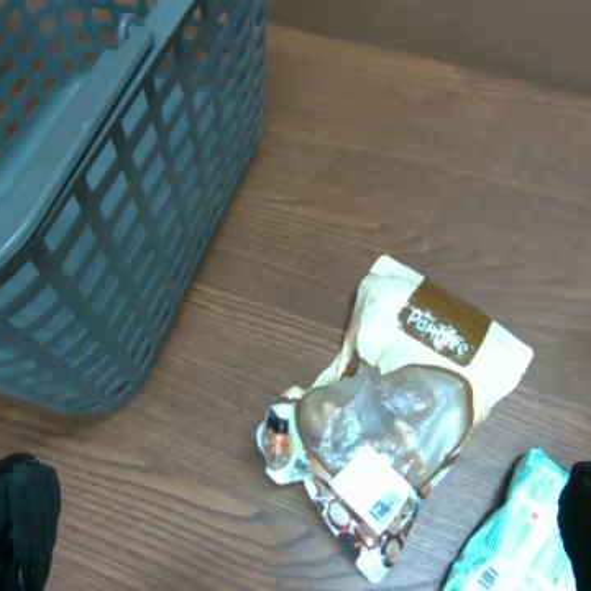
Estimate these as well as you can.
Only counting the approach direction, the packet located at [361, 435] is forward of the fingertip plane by 23.2 centimeters.
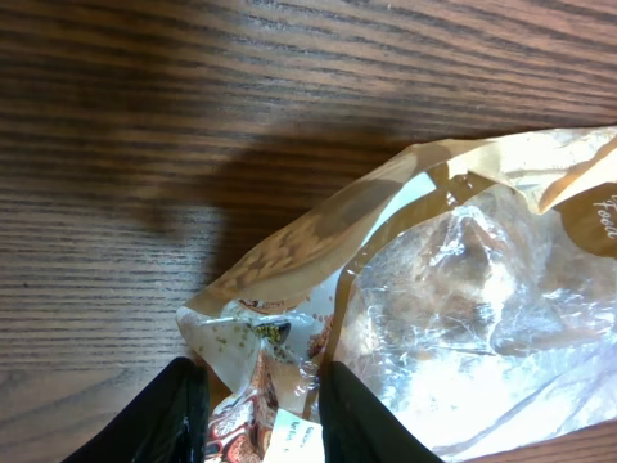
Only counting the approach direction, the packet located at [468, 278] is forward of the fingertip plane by 2.3 centimeters.
